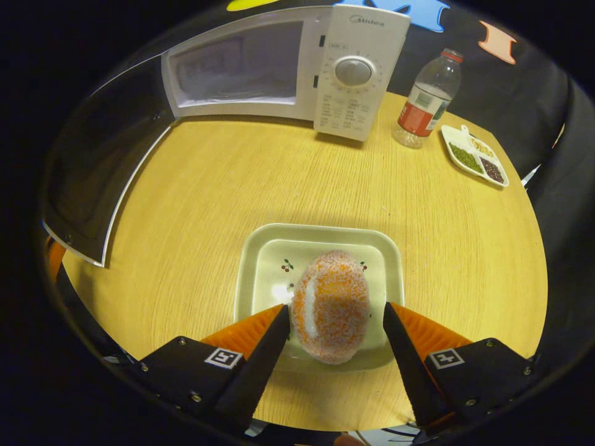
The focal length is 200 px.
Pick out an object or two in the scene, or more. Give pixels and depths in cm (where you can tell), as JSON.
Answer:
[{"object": "wooden table", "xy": [200, 186], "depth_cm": 23.9}, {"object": "white microwave oven", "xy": [287, 68]}, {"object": "plastic bottle", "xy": [427, 102], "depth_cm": 17.4}, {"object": "sugar-coated bun", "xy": [331, 305], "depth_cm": 12.7}, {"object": "pale square plate", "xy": [262, 254], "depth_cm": 18.5}]

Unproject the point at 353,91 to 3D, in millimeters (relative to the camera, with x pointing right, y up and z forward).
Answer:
(52, 170, 170)

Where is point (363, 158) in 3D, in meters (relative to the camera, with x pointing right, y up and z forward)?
(0.086, 0.101, 0.246)

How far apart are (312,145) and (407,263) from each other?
214 millimetres

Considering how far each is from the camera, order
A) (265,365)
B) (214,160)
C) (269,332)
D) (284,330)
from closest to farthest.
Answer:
(265,365) → (269,332) → (284,330) → (214,160)

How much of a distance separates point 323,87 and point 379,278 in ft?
0.798

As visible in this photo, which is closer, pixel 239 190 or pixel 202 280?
pixel 202 280

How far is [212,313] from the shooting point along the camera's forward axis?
0.160 m

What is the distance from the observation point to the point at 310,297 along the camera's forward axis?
13.1 centimetres

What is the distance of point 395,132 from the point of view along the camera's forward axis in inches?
10.30

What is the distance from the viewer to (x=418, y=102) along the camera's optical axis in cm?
18.4

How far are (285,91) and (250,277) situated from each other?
1.102 ft

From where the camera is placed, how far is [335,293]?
5.16 inches

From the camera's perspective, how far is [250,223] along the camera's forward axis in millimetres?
205

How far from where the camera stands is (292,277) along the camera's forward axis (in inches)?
6.77

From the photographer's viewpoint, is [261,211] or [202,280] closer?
[202,280]

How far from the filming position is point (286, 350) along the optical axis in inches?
5.33

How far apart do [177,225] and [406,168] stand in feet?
1.028
